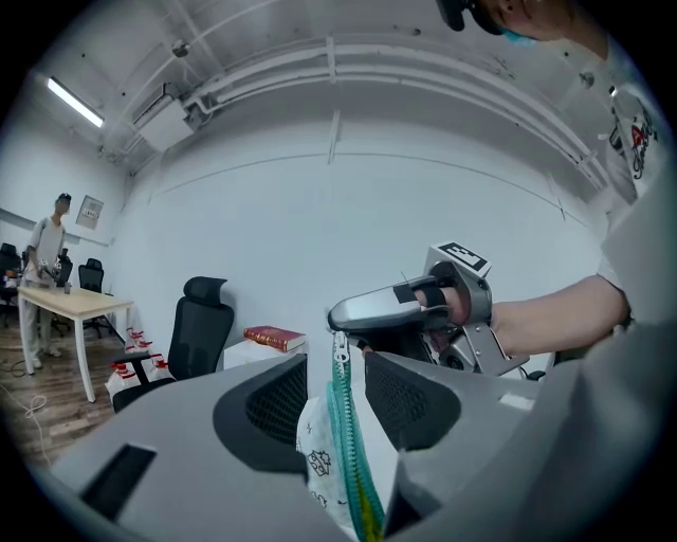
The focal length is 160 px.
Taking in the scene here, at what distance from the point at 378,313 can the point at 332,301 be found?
30.43 inches

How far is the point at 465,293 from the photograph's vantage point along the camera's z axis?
122 mm

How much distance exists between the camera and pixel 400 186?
0.963 meters

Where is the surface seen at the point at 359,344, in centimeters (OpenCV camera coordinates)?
(2.1, 7.3, 15.4)

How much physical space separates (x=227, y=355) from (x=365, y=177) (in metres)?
1.307

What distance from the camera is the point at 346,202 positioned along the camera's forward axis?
0.980m

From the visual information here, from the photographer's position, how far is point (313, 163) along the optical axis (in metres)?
1.069

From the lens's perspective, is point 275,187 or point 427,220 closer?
point 427,220

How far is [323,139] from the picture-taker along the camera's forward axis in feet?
3.654

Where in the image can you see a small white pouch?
(316, 466)

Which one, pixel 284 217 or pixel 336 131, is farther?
pixel 336 131

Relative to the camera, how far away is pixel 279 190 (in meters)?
1.059

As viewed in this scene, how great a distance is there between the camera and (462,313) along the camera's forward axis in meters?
0.123

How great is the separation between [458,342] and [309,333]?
0.861 meters

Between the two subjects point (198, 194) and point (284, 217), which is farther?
point (198, 194)

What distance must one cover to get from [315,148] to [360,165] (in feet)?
1.365

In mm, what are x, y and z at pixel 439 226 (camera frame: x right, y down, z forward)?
(633, -294, 894)

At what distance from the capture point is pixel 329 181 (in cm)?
102.3
